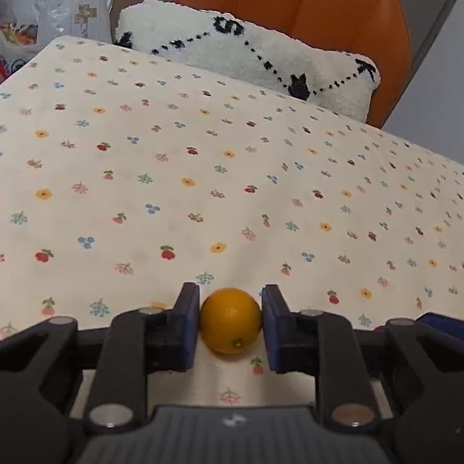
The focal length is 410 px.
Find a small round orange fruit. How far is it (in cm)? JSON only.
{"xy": [230, 312], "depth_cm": 14.6}
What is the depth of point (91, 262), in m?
0.166
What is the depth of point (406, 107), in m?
1.797
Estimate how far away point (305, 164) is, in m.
0.296
